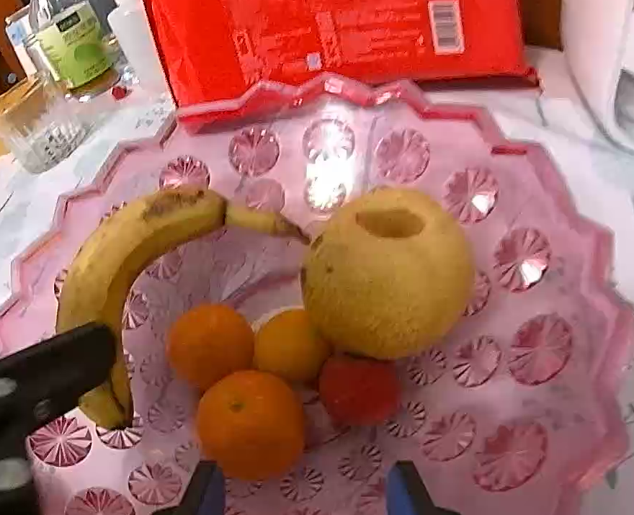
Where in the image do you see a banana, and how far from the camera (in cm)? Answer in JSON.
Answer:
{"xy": [117, 265], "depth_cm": 19.1}

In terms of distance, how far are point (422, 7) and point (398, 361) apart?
0.255m

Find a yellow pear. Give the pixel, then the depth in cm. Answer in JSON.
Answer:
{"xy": [387, 276], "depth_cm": 14.9}

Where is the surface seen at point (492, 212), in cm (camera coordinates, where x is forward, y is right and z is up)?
(19.4, 8.1, 2.4)

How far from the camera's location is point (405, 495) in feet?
0.288

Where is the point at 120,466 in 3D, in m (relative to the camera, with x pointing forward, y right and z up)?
(0.160, -0.086, -0.086)

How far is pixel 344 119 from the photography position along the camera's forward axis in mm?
239

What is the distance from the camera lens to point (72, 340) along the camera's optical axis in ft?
0.325

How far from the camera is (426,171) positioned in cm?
22.1

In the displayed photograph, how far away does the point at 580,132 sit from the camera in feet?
0.951

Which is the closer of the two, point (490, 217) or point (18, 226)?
point (490, 217)

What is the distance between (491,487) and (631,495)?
9.4cm

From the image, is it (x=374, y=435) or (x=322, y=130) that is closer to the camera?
(x=374, y=435)

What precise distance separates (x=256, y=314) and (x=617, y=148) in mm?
292

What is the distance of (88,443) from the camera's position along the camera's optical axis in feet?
0.531

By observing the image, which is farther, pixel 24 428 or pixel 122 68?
pixel 122 68

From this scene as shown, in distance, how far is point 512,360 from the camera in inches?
6.19

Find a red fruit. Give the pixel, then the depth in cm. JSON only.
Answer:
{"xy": [358, 391], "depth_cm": 16.4}

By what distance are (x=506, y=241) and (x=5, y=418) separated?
0.193 metres

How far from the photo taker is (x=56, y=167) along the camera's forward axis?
0.389 metres

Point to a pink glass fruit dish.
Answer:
[556,265]
